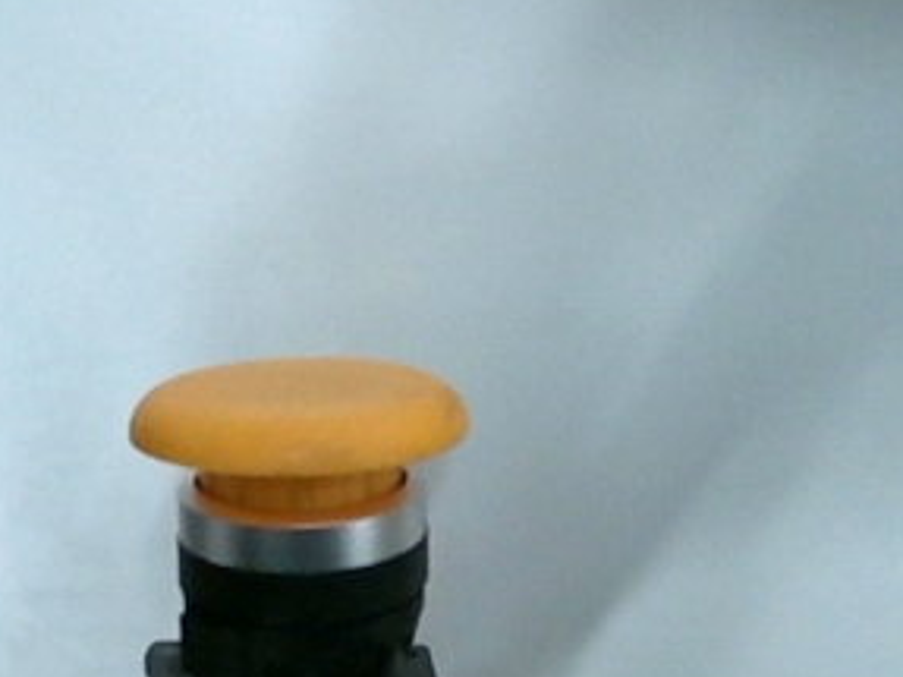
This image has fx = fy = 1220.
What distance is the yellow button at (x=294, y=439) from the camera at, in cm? 14.3
